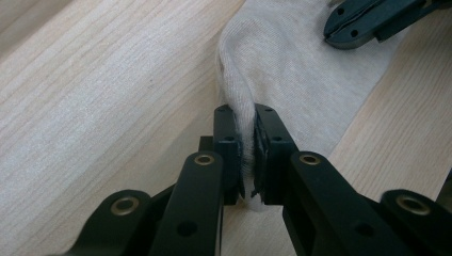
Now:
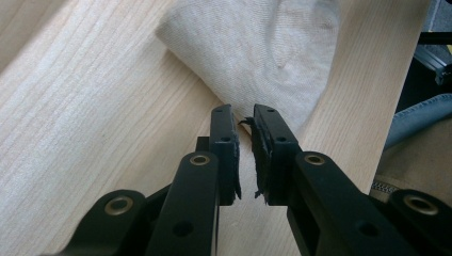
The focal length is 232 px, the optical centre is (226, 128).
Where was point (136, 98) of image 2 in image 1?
[190, 50]
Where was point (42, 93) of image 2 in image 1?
[100, 29]
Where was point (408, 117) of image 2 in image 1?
out of view
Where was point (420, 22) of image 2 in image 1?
out of view
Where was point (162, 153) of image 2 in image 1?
[207, 110]
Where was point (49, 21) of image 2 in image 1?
out of view
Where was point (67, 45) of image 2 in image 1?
out of view
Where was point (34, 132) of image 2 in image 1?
[86, 65]
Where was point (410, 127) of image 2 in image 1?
out of view
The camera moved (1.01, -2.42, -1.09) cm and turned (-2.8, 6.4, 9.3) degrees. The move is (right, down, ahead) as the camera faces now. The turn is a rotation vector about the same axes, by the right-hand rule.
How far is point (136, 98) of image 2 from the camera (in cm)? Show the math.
Match in image 1: (190, 50)
Lens distortion: small
Corrected for the turn = (190, 50) rotated by (2.8, -6.4, -9.3) degrees = (148, 44)
Shift in y = 44 − 98 = -54 px
Pixels from centre = 44 − 128 = -84 px
Depth = (focal length × move down − pixels from centre × move ahead) ÷ shift = (232 × (-2.42) − (-84) × (-1.09)) ÷ (-54) = (-561.44 − 91.56) ÷ (-54) = -653 ÷ (-54) = 12.1 cm
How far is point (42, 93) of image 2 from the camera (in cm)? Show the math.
Match in image 1: (100, 29)
Lens distortion: small
Corrected for the turn = (100, 29) rotated by (2.8, -6.4, -9.3) degrees = (44, 33)
Shift in y = 33 − 93 = -60 px
Pixels from centre = 33 − 128 = -95 px
Depth = (focal length × move down − pixels from centre × move ahead) ÷ shift = (232 × (-2.42) − (-95) × (-1.09)) ÷ (-60) = (-561.44 − 103.55) ÷ (-60) = -664.99 ÷ (-60) = 11.1 cm
